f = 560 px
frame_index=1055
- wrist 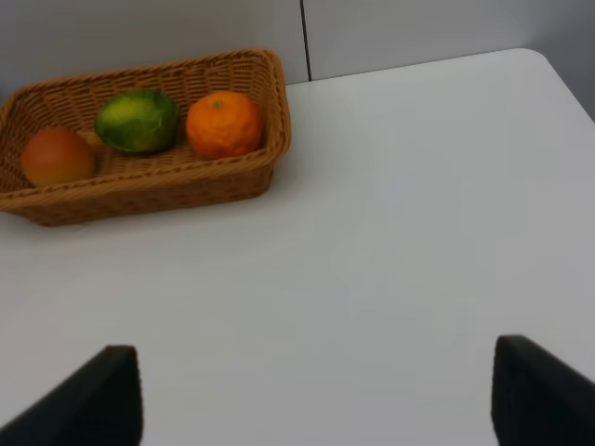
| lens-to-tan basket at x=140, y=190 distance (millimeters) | 514 |
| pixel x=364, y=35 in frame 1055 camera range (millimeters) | 662 |
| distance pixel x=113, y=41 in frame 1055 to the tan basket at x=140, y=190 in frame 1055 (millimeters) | 227 |
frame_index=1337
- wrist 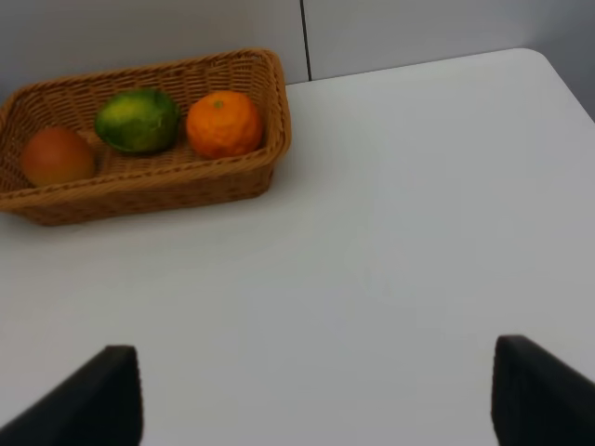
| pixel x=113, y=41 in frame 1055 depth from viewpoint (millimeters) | 640 |
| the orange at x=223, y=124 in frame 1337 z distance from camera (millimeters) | 560 |
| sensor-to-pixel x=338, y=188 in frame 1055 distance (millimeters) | 554 |
